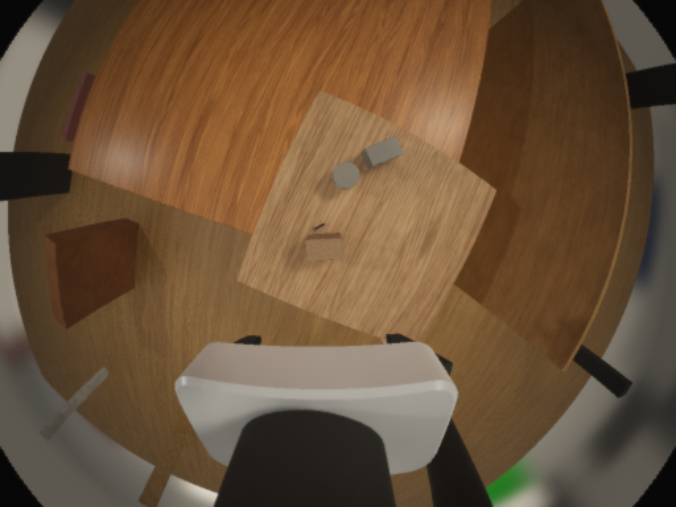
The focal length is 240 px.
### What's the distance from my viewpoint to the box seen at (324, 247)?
approximately 39.9 centimetres

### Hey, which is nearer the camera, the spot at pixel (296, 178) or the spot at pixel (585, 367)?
the spot at pixel (296, 178)

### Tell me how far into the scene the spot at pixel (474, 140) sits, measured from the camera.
approximately 89.9 centimetres

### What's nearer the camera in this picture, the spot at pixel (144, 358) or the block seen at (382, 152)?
the block seen at (382, 152)

